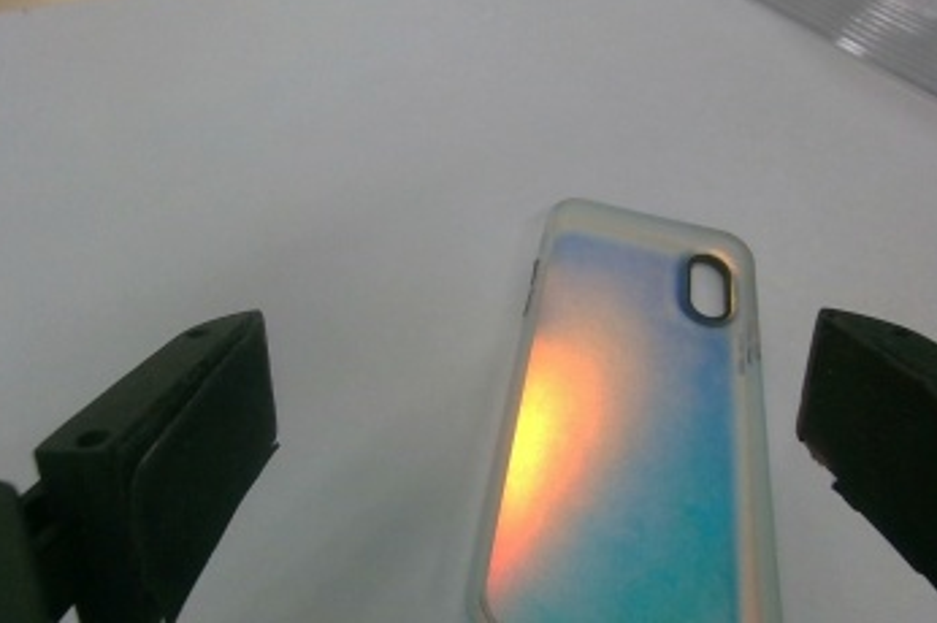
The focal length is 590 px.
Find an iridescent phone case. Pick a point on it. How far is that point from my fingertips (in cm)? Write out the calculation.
Where the fingertips would meet: pixel (524, 337), depth ≈ 11.4 cm
Iridescent phone case: pixel (626, 537), depth ≈ 15.5 cm
Forward = object depth - fingertip depth = 15.5 - 11.4 = 4.1 cm
Right of the fingertips ≈ 3.1 cm
Down from the fingertips ≈ 5.6 cm
Distance = √(forward² + right² + down²) = √(4.1² + 3.1² + 5.6²) = 7.6 cm
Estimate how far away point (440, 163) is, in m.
0.23
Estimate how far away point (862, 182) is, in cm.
25.9
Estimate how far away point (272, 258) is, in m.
0.20
